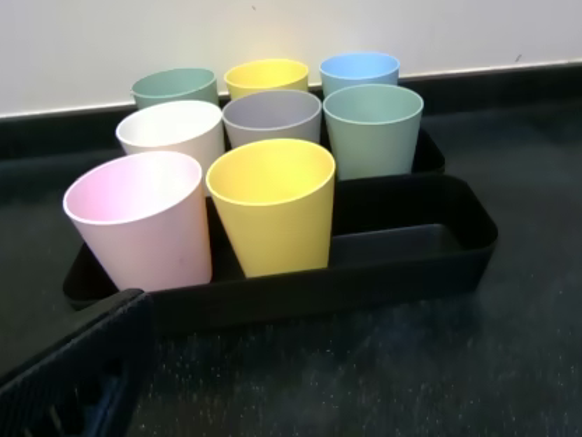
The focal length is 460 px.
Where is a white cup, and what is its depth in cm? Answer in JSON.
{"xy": [176, 126], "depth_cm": 35.0}
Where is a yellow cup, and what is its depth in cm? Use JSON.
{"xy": [269, 178], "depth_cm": 29.6}
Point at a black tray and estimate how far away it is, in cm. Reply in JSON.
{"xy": [416, 233], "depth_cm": 33.8}
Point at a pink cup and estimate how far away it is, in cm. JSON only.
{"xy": [133, 203], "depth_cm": 27.9}
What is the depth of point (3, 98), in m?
0.434
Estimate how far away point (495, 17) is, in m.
0.472
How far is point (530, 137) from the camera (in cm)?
46.3
